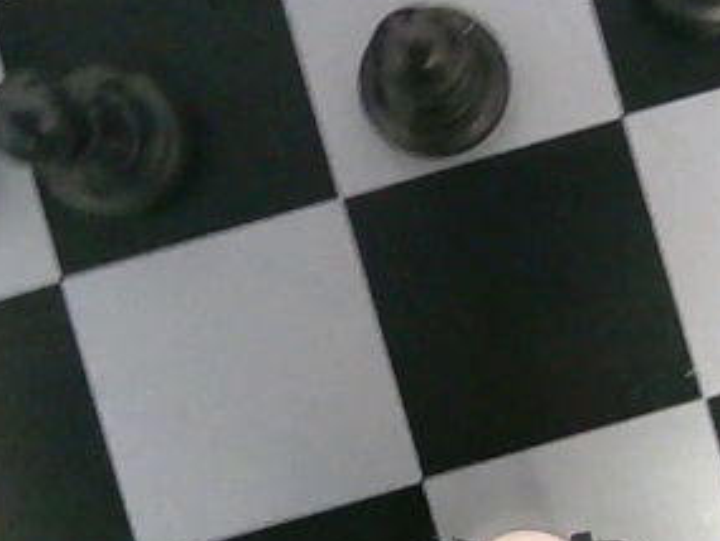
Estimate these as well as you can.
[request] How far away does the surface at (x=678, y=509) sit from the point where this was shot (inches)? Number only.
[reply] 4.1
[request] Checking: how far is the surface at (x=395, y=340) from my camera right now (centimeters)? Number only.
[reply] 10.8
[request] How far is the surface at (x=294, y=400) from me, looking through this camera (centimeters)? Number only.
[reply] 11.0
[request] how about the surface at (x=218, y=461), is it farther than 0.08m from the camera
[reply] yes
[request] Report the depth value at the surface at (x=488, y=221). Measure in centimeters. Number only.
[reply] 10.6
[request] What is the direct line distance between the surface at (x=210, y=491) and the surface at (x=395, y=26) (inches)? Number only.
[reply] 2.2
